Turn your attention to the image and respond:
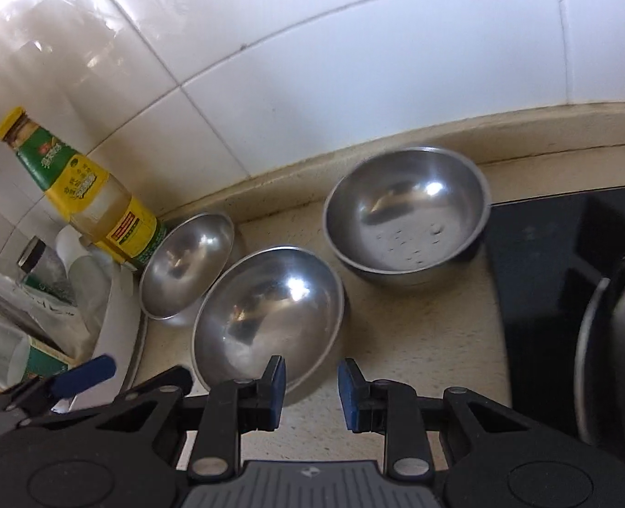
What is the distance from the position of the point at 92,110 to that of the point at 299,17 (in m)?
0.223

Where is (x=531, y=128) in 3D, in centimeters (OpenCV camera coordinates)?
(18.9, -11.4, 24.0)

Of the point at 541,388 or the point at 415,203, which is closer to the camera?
the point at 541,388

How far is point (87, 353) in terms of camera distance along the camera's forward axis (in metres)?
0.295

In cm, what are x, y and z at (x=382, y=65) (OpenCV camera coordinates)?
(5.5, -14.9, 23.9)

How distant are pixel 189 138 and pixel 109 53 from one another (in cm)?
12.1

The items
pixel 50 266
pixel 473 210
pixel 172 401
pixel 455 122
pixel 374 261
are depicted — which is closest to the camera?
pixel 172 401

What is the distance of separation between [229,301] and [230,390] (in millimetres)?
172

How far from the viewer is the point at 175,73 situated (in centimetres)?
25.2

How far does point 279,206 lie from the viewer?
35.2 centimetres

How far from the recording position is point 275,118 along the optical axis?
28.7cm

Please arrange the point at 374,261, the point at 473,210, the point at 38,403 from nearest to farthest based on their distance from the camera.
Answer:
the point at 38,403 → the point at 473,210 → the point at 374,261

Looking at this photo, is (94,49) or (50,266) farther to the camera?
(50,266)

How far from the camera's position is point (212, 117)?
28.8cm

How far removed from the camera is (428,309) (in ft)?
0.743

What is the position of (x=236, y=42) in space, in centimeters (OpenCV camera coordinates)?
(-5.9, -16.9, 23.1)

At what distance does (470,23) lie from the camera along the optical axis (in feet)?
0.640

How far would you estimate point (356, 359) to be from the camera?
0.228m

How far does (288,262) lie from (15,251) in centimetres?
52.5

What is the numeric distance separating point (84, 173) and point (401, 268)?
0.973ft

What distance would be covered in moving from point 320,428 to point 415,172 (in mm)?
194

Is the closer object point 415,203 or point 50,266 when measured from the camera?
point 415,203

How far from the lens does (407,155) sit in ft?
0.793
